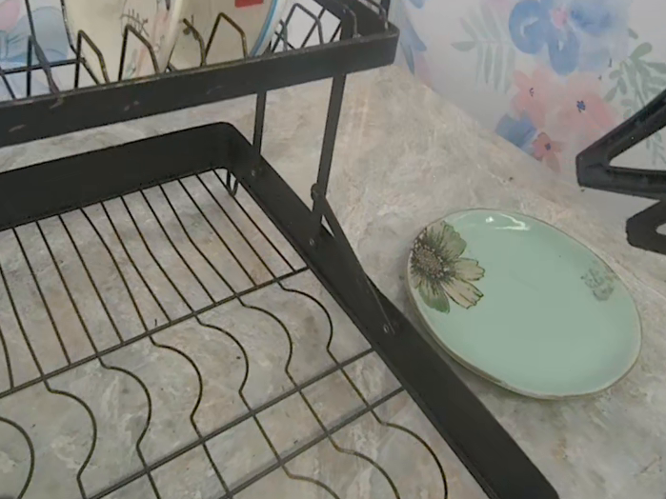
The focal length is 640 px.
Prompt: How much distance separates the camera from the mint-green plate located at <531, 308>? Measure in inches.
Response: 22.2 in

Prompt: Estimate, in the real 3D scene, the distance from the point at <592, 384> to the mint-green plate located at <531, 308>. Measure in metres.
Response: 0.082 m

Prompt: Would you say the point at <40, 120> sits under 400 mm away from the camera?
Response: Yes

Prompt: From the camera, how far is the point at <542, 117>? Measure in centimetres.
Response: 77.8 cm

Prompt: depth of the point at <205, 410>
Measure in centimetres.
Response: 43.3 cm

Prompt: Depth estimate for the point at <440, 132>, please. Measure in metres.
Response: 0.752 m

